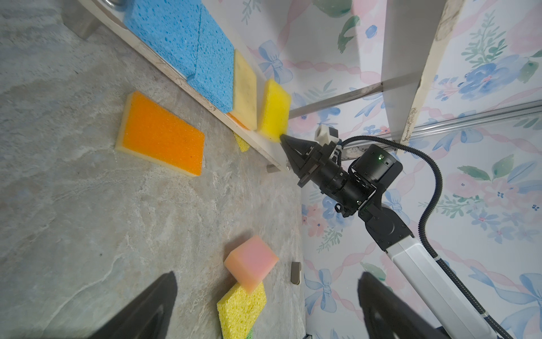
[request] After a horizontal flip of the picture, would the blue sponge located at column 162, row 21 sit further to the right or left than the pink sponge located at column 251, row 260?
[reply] right
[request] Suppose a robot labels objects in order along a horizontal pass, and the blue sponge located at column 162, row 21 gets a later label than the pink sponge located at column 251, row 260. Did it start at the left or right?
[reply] right
